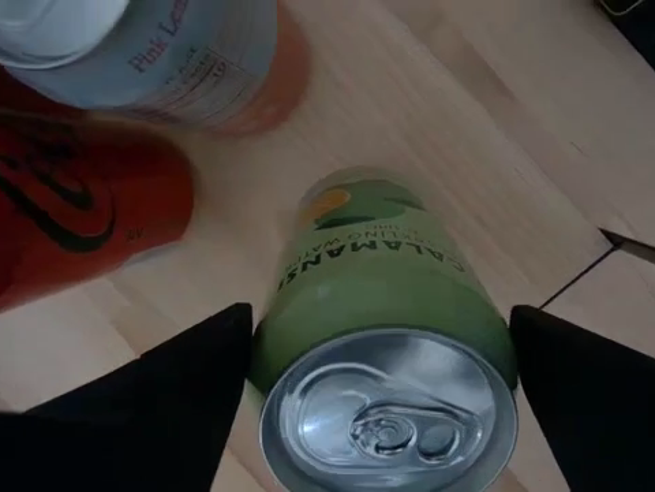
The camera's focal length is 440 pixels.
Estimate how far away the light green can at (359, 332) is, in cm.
9.6
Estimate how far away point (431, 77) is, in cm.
19.7
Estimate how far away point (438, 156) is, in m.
0.203
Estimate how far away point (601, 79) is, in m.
0.224
